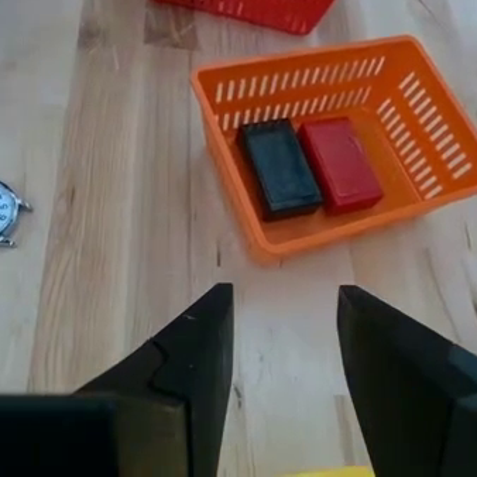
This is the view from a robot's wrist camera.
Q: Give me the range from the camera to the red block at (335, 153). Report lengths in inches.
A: 11.4 in
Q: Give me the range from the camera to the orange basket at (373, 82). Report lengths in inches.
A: 12.2 in
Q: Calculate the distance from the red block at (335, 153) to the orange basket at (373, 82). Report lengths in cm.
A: 6.4 cm
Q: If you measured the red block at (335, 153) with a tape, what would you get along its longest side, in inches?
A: 2.5 in
